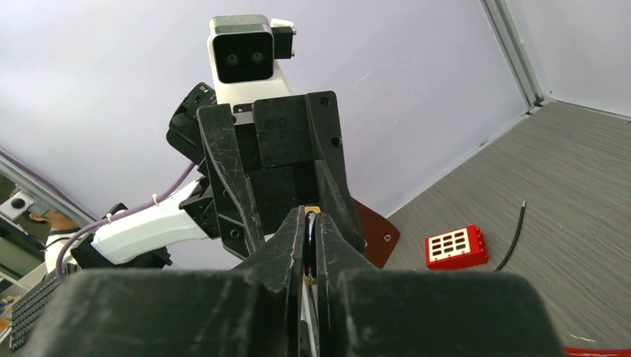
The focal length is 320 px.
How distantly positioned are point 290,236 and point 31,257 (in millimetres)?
4208

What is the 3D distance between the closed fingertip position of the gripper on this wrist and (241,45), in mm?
140

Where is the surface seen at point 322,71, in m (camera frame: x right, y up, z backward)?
(0.011, 0.238, -0.708)

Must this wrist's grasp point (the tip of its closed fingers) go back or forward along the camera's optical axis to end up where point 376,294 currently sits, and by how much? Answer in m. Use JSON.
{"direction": "back", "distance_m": 0.117}

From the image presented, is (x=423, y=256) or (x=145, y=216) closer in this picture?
(x=145, y=216)

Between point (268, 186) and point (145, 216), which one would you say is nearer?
point (268, 186)

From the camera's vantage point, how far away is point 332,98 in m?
0.23

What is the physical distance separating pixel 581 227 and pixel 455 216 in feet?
0.69

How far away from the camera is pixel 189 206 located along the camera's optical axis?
36.6cm

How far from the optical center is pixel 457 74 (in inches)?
29.54

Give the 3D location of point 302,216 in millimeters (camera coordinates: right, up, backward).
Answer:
(-6, -15, -132)

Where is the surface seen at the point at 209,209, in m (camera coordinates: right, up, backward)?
(-0.117, -0.032, -0.349)

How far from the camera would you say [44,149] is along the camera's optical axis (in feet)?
2.29

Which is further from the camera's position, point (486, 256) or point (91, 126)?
point (91, 126)

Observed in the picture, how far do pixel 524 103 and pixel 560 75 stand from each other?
5.23 inches

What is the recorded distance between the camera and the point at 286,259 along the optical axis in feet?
0.28

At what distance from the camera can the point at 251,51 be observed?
22.8 centimetres

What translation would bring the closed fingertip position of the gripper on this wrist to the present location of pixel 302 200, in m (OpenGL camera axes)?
(-0.008, 0.001, -0.092)

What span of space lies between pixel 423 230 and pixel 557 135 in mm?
328

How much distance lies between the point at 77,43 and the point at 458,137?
870 millimetres

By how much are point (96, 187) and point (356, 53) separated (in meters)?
0.67

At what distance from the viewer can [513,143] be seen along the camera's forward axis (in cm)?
70.7

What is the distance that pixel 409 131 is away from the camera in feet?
2.60

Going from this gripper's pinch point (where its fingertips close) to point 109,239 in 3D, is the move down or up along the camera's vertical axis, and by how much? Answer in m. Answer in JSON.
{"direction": "down", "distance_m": 0.063}

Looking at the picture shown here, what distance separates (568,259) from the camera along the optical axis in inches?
18.45

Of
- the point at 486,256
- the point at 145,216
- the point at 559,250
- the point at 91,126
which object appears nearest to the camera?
the point at 145,216

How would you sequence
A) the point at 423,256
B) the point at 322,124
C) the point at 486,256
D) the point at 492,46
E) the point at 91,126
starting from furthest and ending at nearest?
the point at 492,46, the point at 91,126, the point at 423,256, the point at 486,256, the point at 322,124
